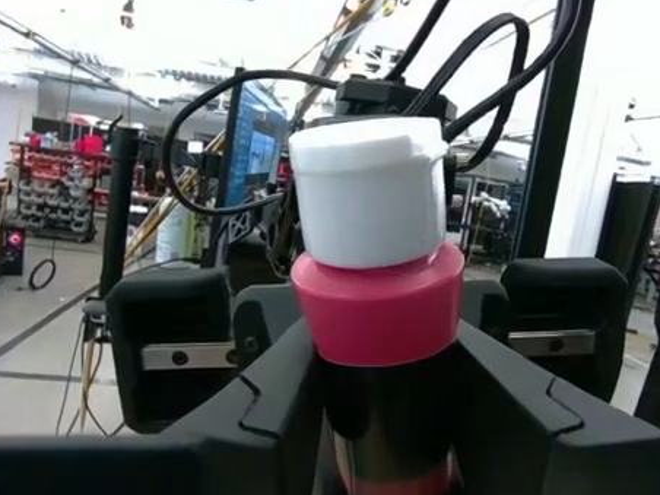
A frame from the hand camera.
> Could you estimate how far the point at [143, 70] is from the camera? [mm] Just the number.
5147
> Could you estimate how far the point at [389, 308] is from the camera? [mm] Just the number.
79
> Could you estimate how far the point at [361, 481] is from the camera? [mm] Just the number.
93
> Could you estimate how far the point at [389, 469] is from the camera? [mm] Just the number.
90
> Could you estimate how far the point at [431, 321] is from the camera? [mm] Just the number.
82
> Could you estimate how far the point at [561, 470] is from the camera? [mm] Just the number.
56
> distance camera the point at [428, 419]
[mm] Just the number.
89
